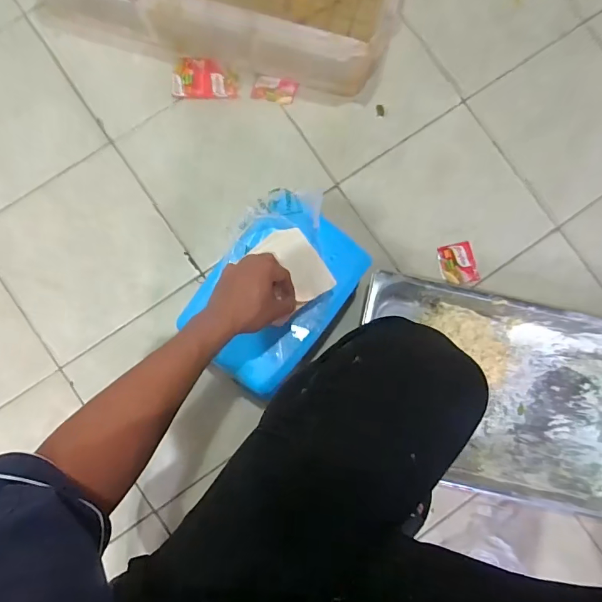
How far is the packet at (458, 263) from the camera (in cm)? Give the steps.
Edges: (452, 243), (463, 285)
Physical size: about 8.0 cm
Size in the image = sqrt((463 - 452)^2 + (285 - 243)^2) = 43 px
Focal length: about 420 px
Distance = focal length * physical size / size in the image = 420 * 8.0 / 43 = 78.1 cm
